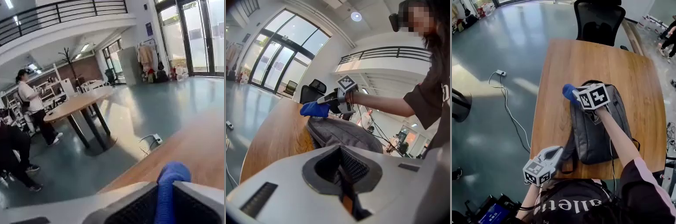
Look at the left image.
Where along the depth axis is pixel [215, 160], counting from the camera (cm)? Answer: 22.2 cm
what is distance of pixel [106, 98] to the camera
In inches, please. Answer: 186.6 in
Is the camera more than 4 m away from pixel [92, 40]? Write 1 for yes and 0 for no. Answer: 1
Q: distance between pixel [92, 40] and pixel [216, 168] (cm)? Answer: 649.8 cm
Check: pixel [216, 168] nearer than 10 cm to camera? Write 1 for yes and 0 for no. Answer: 0
